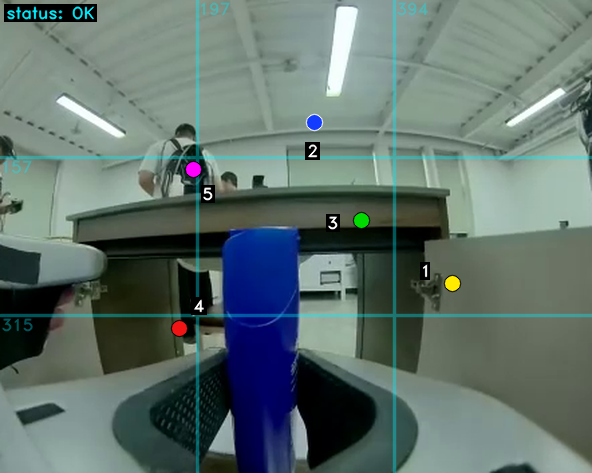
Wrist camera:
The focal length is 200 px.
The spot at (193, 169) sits 118.8 cm from the camera.
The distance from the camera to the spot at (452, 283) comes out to 26.0 cm.
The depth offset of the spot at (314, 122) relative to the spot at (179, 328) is 239.6 cm.
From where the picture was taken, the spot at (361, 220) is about 31.1 cm away.
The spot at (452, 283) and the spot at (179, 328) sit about 83.6 cm from each other.
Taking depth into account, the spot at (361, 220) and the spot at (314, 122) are 327.7 cm apart.
